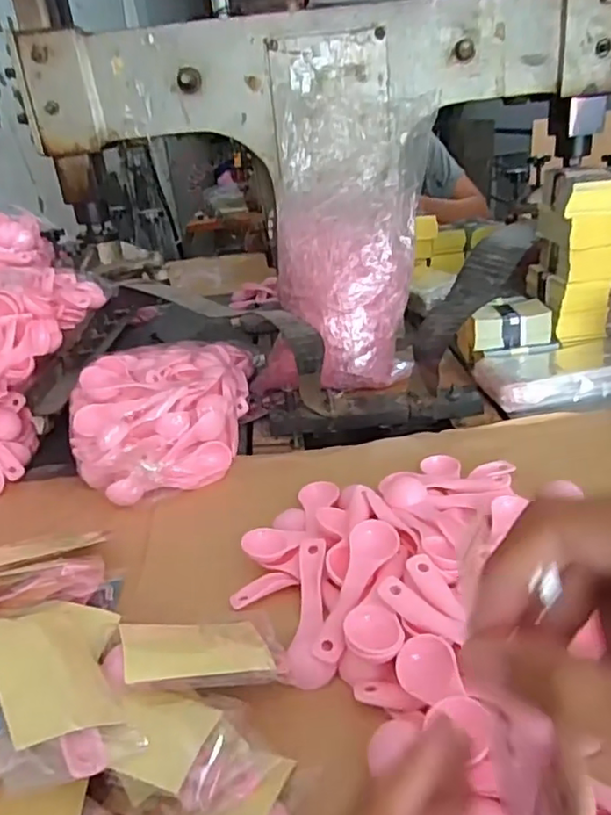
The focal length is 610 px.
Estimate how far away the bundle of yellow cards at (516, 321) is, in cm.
78.4
